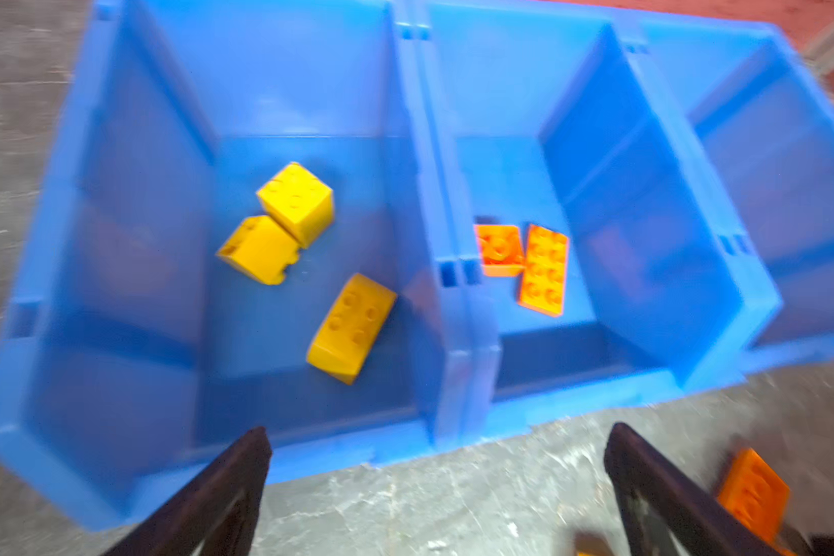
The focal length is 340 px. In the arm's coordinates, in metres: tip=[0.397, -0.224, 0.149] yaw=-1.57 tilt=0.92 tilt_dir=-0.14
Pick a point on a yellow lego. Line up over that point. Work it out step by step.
Yellow lego: at (344, 339)
Going straight down, the gripper lands at: (402, 437)
Gap right in the image ~ -0.034 m
Gap up in the image ~ 0.050 m
Image right, in the arm's axes = (cos(yaw), sin(yaw)) = (cos(-1.57), sin(-1.57)) = (0.001, -1.000)
Image up, in the arm's axes = (-sin(yaw), cos(yaw)) = (1.000, 0.001)
Move = gap right * image right + gap up * image up = -0.034 * (0.001, -1.000) + 0.050 * (1.000, 0.001) = (0.050, 0.034) m
Target = tip + move = (0.397, -0.224) + (0.050, 0.034) = (0.447, -0.190) m
Length of the move = sqrt(0.050**2 + 0.034**2) = 0.060 m
Already lined up (within 0.02 m)? 0.060 >= 0.02, so no
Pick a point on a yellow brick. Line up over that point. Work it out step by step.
Yellow brick: at (259, 248)
Going straight down, the gripper lands at: (402, 437)
Gap right in the image ~ -0.090 m
Gap up in the image ~ 0.099 m
Image right, in the arm's axes = (cos(yaw), sin(yaw)) = (cos(-1.57), sin(-1.57)) = (0.001, -1.000)
Image up, in the arm's axes = (-sin(yaw), cos(yaw)) = (1.000, 0.001)
Move = gap right * image right + gap up * image up = -0.090 * (0.001, -1.000) + 0.099 * (1.000, 0.001) = (0.099, 0.090) m
Target = tip + move = (0.397, -0.224) + (0.099, 0.090) = (0.496, -0.134) m
Length of the move = sqrt(0.099**2 + 0.090**2) = 0.134 m
Already lined up (within 0.02 m)? 0.134 >= 0.02, so no
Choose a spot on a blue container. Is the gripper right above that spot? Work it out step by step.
Blue container: at (652, 134)
Going straight down, the gripper lands at: (402, 437)
Gap right in the image ~ 0.143 m
Gap up in the image ~ 0.156 m
Image right, in the arm's axes = (cos(yaw), sin(yaw)) = (cos(-1.57), sin(-1.57)) = (0.001, -1.000)
Image up, in the arm's axes = (-sin(yaw), cos(yaw)) = (1.000, 0.001)
Move = gap right * image right + gap up * image up = 0.143 * (0.001, -1.000) + 0.156 * (1.000, 0.001) = (0.156, -0.143) m
Target = tip + move = (0.397, -0.224) + (0.156, -0.143) = (0.553, -0.367) m
Length of the move = sqrt(0.156**2 + (-0.143)**2) = 0.212 m
Lined up (within 0.02 m)? 0.212 >= 0.02, so no
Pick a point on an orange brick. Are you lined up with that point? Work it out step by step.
Orange brick: at (544, 278)
Going straight down, the gripper lands at: (402, 437)
Gap right in the image ~ 0.110 m
Gap up in the image ~ 0.100 m
Image right, in the arm's axes = (cos(yaw), sin(yaw)) = (cos(-1.57), sin(-1.57)) = (0.001, -1.000)
Image up, in the arm's axes = (-sin(yaw), cos(yaw)) = (1.000, 0.001)
Move = gap right * image right + gap up * image up = 0.110 * (0.001, -1.000) + 0.100 * (1.000, 0.001) = (0.100, -0.110) m
Target = tip + move = (0.397, -0.224) + (0.100, -0.110) = (0.497, -0.334) m
Length of the move = sqrt(0.100**2 + (-0.110)**2) = 0.149 m
Lined up (within 0.02 m)? 0.149 >= 0.02, so no
